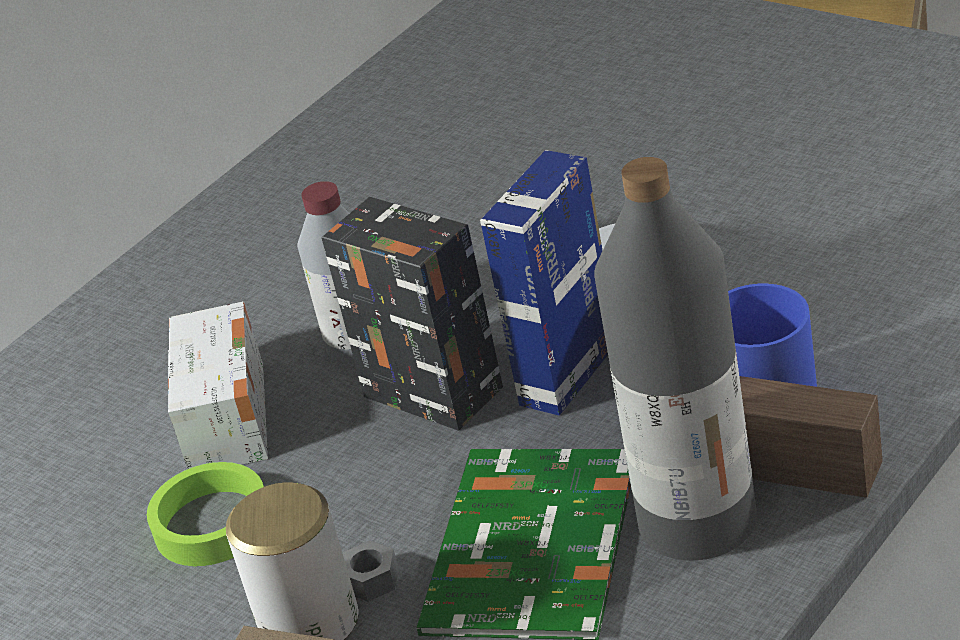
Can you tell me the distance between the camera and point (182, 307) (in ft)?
6.229

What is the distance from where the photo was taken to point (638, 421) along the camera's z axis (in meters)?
1.463

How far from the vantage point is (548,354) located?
1647 millimetres

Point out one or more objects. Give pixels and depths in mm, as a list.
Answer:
- can (292, 562): 1458 mm

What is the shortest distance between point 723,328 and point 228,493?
463 millimetres

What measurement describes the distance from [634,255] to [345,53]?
245.0 centimetres

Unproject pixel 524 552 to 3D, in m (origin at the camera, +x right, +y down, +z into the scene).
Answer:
(0.033, 0.171, 1.551)

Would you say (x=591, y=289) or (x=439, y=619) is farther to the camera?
(x=591, y=289)

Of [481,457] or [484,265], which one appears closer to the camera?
[481,457]

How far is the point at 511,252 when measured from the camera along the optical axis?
159.7cm

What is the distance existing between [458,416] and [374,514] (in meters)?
0.112

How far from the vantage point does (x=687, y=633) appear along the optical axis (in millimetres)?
1470

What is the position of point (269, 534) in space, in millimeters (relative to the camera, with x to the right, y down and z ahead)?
(-146, 149, 1462)

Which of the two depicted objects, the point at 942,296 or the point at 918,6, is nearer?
the point at 942,296

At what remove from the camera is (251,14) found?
3.960m

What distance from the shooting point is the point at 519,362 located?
5.477ft

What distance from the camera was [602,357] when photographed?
172.7 centimetres

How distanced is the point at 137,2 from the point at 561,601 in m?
2.800
